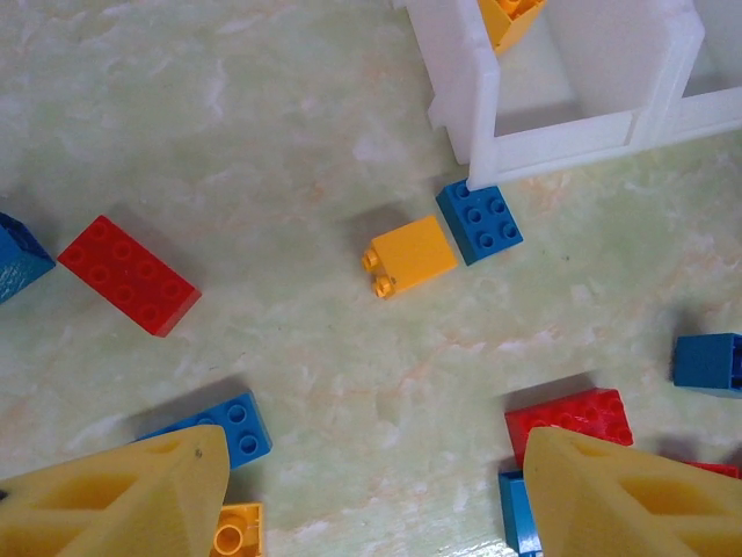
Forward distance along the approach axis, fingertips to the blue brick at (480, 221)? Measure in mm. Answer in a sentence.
In the gripper's forward direction, the gap from the tips to the blue brick at (480, 221) measures 178 mm.
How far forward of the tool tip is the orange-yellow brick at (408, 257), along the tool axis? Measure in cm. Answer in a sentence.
Projected onto the approach axis, the distance from the fingertips to the orange-yellow brick at (408, 257) comes to 15.0 cm.
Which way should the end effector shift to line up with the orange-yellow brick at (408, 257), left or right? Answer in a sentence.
With respect to the fingers, the orange-yellow brick at (408, 257) is located on the right.
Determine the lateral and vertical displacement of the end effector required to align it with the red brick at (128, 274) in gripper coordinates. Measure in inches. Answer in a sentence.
The sideways and vertical offset from the gripper's axis to the red brick at (128, 274) is 5.0 in to the left and 1.5 in down.
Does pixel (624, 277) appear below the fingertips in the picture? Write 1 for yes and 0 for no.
0.
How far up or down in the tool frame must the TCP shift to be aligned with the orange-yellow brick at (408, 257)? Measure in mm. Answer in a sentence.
The TCP, moving up or down in the gripper's own frame to center on the orange-yellow brick at (408, 257), needs to go 37 mm down.
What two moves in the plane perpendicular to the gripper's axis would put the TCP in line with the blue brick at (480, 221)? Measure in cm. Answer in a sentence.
Aligning the claw with the blue brick at (480, 221) in the gripper's own frame takes 5.9 cm to the right and 2.7 cm down.
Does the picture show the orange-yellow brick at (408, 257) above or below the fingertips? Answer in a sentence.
In the picture, the orange-yellow brick at (408, 257) is above the fingertips.
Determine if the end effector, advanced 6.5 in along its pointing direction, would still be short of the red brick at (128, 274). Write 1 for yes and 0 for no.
0
